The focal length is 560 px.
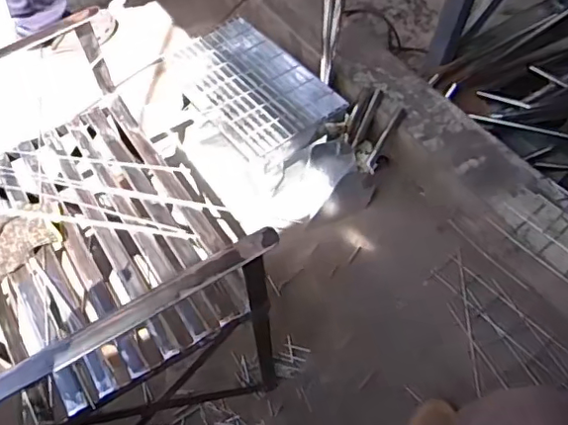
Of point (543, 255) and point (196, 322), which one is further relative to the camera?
point (543, 255)

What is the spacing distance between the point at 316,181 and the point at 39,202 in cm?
66.2

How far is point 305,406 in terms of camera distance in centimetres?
100.1

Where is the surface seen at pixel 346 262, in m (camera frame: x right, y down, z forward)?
(0.122, 0.103, 1.172)

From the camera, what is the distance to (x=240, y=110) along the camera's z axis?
1.22 metres

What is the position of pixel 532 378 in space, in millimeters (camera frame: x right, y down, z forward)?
(428, 292, 1048)

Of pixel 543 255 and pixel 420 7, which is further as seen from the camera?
pixel 420 7

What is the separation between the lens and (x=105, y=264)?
684mm

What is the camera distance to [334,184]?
1.26 metres

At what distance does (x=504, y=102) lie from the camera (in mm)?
1524

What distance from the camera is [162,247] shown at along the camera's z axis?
27.19 inches

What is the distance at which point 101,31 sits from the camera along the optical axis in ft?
4.95

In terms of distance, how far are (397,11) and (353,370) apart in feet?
4.84

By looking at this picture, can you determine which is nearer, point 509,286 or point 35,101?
point 509,286

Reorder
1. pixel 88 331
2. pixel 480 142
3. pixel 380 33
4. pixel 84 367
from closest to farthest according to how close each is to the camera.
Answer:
pixel 88 331, pixel 84 367, pixel 480 142, pixel 380 33

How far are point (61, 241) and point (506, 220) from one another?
830mm

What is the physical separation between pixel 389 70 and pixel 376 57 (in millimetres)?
52

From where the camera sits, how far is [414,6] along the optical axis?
2.12 m

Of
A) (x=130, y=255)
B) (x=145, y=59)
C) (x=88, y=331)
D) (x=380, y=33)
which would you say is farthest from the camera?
(x=380, y=33)

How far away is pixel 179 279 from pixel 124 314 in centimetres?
5.8

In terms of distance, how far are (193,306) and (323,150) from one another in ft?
2.16

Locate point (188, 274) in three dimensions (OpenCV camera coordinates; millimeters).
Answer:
(-89, 56, 497)

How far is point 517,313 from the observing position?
1106 mm
